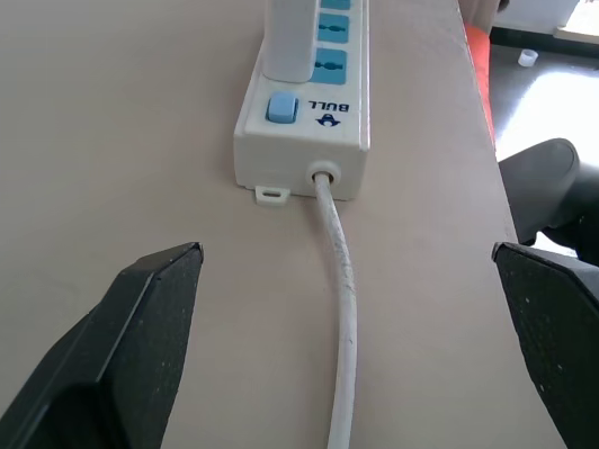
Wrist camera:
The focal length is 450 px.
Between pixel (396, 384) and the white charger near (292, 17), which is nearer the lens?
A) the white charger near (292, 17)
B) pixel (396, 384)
B) pixel (396, 384)
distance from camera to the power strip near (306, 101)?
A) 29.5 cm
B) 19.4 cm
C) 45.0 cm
B) 19.4 cm
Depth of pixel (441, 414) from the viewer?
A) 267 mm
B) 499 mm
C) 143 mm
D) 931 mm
C) 143 mm
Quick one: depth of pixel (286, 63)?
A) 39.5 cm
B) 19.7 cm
B) 19.7 cm
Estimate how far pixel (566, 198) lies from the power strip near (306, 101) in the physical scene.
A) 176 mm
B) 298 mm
B) 298 mm
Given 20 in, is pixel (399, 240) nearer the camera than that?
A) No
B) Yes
B) Yes
